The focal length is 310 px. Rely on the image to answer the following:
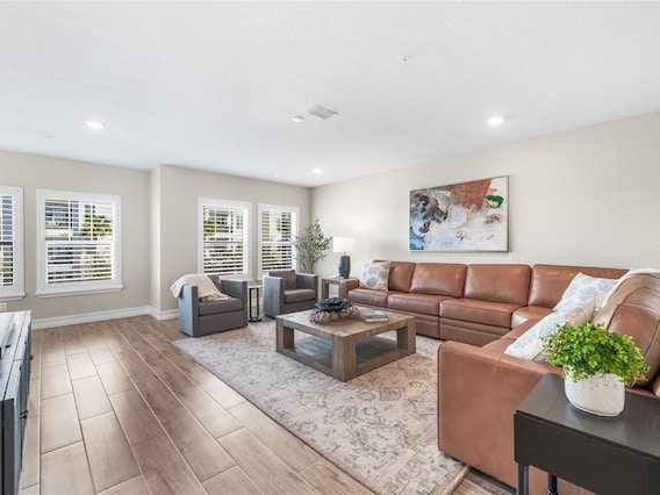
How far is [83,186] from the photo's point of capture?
497cm

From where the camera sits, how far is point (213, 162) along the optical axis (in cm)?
501

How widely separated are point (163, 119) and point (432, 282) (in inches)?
157

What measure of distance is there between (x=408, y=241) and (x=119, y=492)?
4.63 m

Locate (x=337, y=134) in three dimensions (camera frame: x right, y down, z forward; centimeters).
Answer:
(9, -136, 377)

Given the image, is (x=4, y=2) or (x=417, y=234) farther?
(x=417, y=234)

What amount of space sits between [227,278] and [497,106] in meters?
4.69

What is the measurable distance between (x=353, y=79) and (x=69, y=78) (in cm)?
224

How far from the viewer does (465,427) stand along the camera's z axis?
166 centimetres

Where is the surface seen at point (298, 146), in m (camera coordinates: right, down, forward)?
(-0.43, -1.36, 4.25)

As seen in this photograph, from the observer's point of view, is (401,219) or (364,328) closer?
(364,328)

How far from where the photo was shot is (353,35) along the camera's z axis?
200 cm

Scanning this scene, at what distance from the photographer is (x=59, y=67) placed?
235cm

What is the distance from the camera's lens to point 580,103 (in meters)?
2.97

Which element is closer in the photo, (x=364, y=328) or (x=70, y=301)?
(x=364, y=328)

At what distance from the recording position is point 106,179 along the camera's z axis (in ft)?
16.9

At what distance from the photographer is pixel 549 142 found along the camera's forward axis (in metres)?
3.85

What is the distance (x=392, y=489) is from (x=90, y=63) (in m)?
3.35

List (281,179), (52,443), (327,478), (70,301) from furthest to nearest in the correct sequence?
(281,179) > (70,301) > (52,443) > (327,478)

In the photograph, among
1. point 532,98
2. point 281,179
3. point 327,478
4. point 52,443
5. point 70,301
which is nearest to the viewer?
point 327,478

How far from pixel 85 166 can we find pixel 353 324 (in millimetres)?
4918

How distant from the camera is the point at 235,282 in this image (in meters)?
4.85

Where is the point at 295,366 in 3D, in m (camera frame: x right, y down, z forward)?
(-0.34, 1.20, 3.17)
